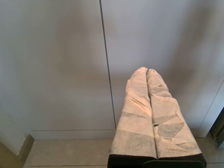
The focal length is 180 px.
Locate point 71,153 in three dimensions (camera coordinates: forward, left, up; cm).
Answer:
(100.5, 22.3, -38.4)

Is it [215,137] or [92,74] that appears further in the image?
[215,137]

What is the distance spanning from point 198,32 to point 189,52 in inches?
3.07

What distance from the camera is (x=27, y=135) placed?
103.0 centimetres

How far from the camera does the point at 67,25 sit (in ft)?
1.799

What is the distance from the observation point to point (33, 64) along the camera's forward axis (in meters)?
0.659

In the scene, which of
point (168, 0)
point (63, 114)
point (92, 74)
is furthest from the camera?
point (63, 114)

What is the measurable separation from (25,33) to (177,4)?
18.10 inches

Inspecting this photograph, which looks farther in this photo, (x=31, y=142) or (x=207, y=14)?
(x=31, y=142)

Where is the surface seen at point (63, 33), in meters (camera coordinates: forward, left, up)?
(0.569, 0.150, 0.156)

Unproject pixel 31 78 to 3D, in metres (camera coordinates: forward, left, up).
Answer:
(0.709, 0.304, 0.021)

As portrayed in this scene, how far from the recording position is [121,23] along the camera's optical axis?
536 mm

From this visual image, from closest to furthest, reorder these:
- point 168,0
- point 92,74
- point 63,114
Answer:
point 168,0 → point 92,74 → point 63,114

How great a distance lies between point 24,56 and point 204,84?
2.269ft

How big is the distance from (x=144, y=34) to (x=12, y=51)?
0.434 meters

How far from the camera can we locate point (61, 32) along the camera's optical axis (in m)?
0.566

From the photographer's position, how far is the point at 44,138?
106.2cm

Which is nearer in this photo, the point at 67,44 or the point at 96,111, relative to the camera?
the point at 67,44

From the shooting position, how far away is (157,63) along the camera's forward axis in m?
0.643

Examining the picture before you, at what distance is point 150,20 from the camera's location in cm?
52.5

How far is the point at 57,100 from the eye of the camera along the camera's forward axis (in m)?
0.807

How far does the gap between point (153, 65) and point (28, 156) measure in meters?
0.843

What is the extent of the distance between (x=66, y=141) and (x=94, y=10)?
2.641ft
